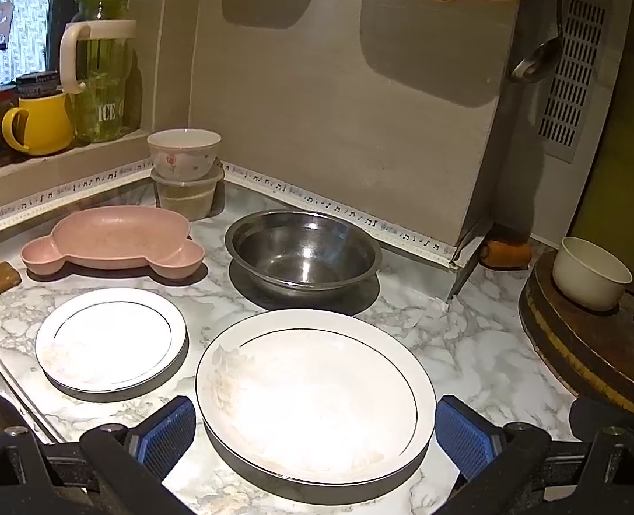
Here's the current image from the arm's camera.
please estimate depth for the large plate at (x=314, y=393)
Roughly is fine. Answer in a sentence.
The estimated depth of the large plate at (x=314, y=393) from the camera is 37 centimeters.
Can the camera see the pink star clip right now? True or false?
false
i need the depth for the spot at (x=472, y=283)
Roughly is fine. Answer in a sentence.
In camera coordinates, the spot at (x=472, y=283) has a depth of 63 centimeters.
